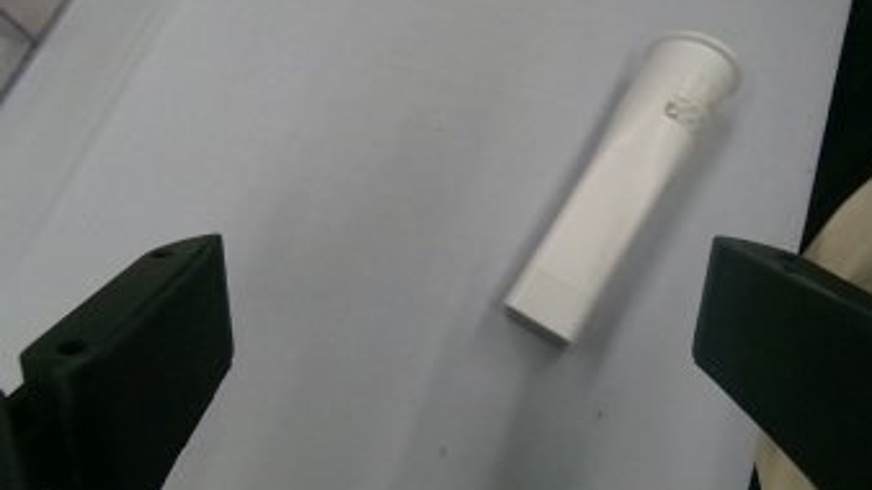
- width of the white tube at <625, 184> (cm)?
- 2.0 centimeters
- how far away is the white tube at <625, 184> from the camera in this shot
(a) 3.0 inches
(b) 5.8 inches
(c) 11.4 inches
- b
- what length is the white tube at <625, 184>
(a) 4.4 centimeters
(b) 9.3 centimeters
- b
